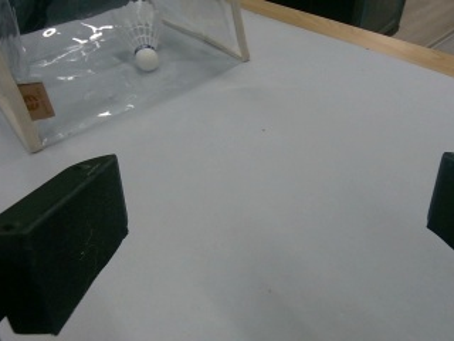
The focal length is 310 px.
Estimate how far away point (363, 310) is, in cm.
16.7
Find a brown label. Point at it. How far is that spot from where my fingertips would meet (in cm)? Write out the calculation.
Where the fingertips would meet: pixel (279, 188), depth ≈ 11.2 cm
Brown label: pixel (33, 90), depth ≈ 24.7 cm
Forward = object depth − fingertip depth = 24.7 − 11.2 = 13.5 cm
Right of the fingertips ≈ -18.8 cm
Down from the fingertips ≈ -7.1 cm
Distance = √(forward² + right² + down²) = √(13.5² + (-18.8)² + (-7.1)²) = 24.2 cm
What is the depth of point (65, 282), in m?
0.06
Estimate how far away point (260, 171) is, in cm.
24.5
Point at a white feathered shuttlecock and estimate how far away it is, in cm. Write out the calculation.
Location: (136, 19)
Edge pixels: (125, 41), (160, 29)
Span in the image = √((160 − 125)² + (41 − 29)²) = 37 px
Real span ≈ 5.1 cm
Distance = focal length × real span ÷ span in the image = 310 × 5.1 ÷ 37 = 42.7 cm
